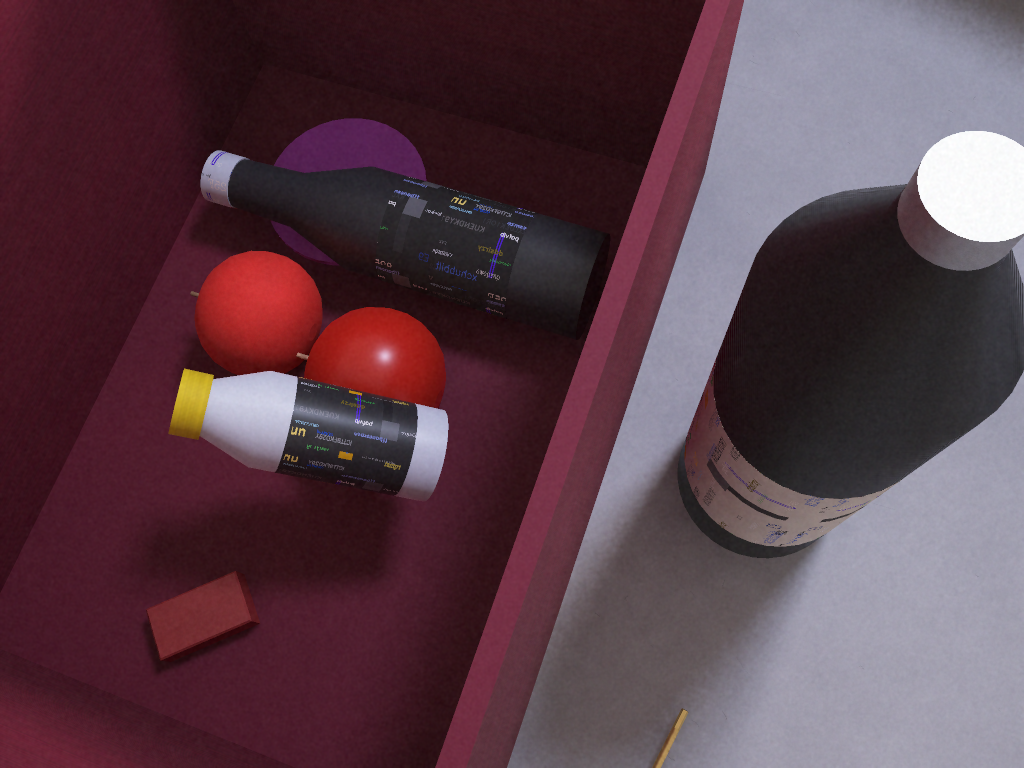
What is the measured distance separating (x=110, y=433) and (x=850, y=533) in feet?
1.358

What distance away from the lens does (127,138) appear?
51.9 cm

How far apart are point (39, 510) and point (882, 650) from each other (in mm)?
460

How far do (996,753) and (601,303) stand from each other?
1.078ft

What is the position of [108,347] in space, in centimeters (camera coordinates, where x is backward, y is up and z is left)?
(-56.1, 2.1, 23.2)

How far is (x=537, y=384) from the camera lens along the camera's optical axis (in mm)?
549

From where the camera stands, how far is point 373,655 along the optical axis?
50.9cm

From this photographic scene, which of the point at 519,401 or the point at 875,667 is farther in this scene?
the point at 519,401

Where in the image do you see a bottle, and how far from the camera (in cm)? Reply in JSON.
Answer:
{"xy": [428, 238], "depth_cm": 51.4}

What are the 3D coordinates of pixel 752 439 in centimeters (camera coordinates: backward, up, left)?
(-35.2, -2.0, -8.7)

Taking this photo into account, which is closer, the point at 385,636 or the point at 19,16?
the point at 19,16

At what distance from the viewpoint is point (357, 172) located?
53.3cm

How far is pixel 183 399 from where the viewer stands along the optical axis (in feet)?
1.385

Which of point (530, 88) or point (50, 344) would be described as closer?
point (50, 344)

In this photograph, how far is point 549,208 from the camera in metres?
0.584

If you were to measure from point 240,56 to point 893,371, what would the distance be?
0.472 metres

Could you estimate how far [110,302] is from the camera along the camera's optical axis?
550 millimetres

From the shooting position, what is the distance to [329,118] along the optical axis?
61.4cm
